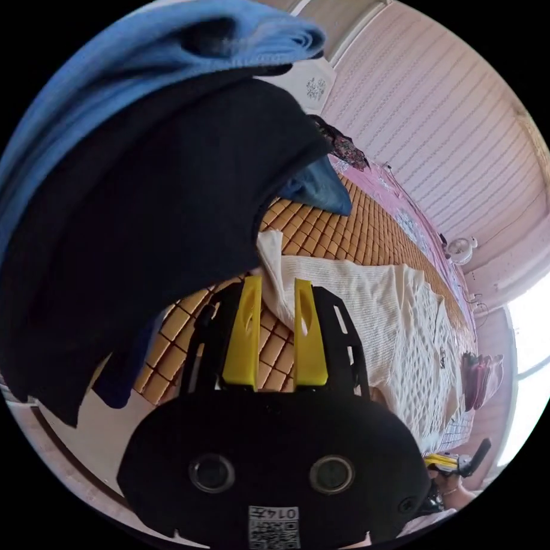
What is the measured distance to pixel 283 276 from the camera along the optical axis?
29.7cm

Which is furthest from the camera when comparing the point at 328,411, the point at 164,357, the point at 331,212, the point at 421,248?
the point at 421,248

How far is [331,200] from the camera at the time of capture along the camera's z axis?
0.421m

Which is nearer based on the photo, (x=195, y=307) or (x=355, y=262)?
(x=195, y=307)

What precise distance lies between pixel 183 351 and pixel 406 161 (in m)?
2.324

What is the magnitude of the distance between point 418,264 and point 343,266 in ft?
1.969

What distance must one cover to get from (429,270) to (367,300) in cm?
70.8

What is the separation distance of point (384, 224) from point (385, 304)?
42.8 centimetres

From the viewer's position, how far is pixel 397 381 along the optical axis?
27.7 centimetres

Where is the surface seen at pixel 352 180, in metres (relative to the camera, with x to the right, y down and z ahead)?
(0.399, -0.489, 0.736)

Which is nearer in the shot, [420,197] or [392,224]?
[392,224]

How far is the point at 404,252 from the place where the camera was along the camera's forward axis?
599 mm

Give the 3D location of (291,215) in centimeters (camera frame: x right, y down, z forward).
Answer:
(4.1, -14.9, 40.4)

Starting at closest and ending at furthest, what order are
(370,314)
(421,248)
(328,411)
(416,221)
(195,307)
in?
1. (328,411)
2. (195,307)
3. (370,314)
4. (421,248)
5. (416,221)

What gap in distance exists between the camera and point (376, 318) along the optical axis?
0.340 metres

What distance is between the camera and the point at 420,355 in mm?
348

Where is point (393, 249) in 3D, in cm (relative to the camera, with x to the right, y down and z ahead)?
(45.4, -10.1, 55.2)

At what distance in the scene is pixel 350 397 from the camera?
47 millimetres

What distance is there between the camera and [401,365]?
306mm

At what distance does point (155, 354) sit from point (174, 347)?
31mm

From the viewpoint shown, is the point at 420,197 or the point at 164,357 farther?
the point at 420,197

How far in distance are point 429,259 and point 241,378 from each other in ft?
3.901

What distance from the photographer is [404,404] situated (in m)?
0.263
